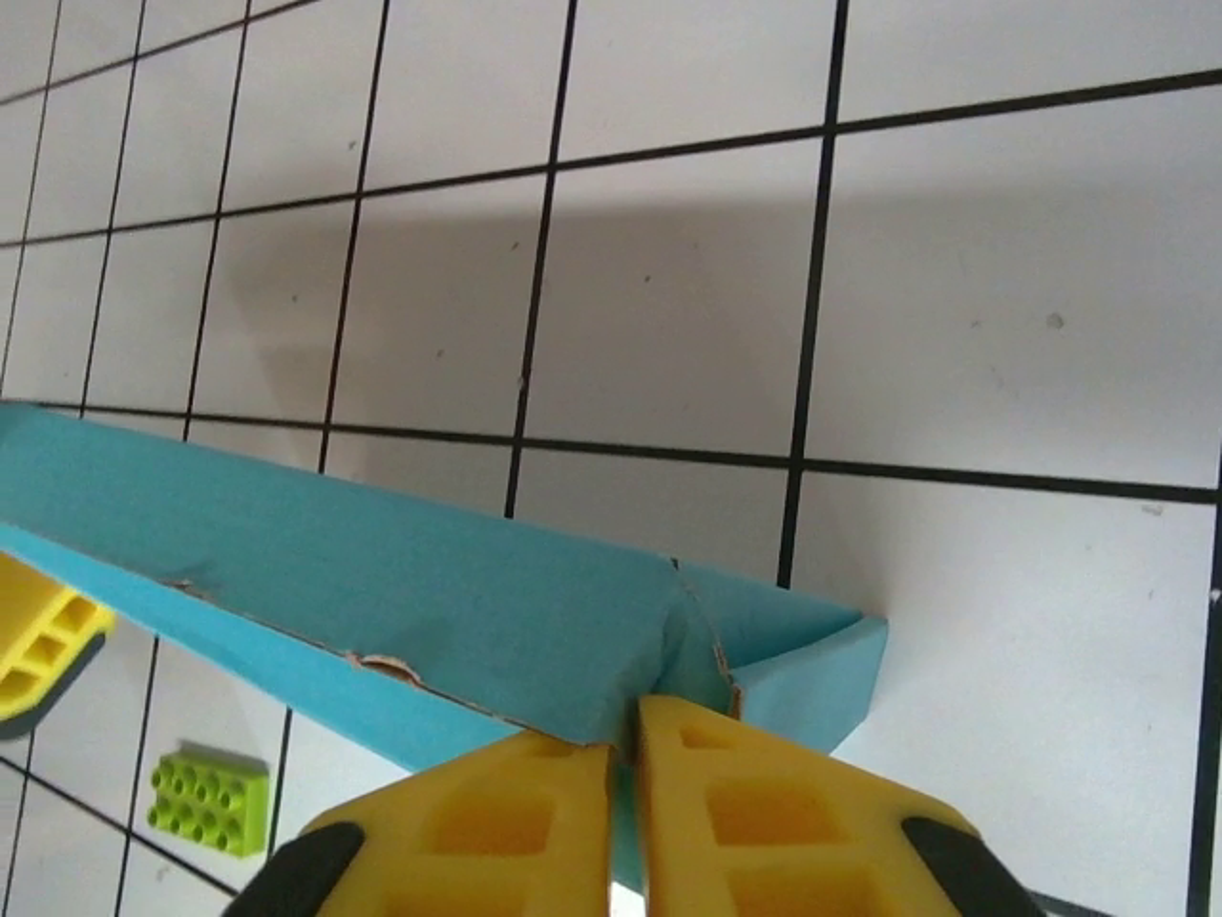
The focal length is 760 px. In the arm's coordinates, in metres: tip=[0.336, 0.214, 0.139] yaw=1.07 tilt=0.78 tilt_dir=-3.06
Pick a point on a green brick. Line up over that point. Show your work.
Green brick: pixel (210, 803)
Going straight down, the gripper lands at: (852, 658)
Error right in the picture ≈ -0.263 m
Error up in the picture ≈ -0.067 m
Picture right, in the arm's axes = (cos(yaw), sin(yaw)) = (cos(1.07), sin(1.07)) = (0.480, 0.877)
Picture up, in the arm's axes = (-sin(yaw), cos(yaw)) = (-0.877, 0.480)
Move = error right · picture right + error up · picture up = -0.263 · (0.480, 0.877) + (-0.067) · (-0.877, 0.480) = (-0.067, -0.263) m
Goal = tip + move = (0.336, 0.214) + (-0.067, -0.263) = (0.269, -0.049) m
Distance to move = √((-0.067)² + (-0.263)²) = 0.271 m
Already lined up (within 0.02 m)? 0.271 ≥ 0.02, so no
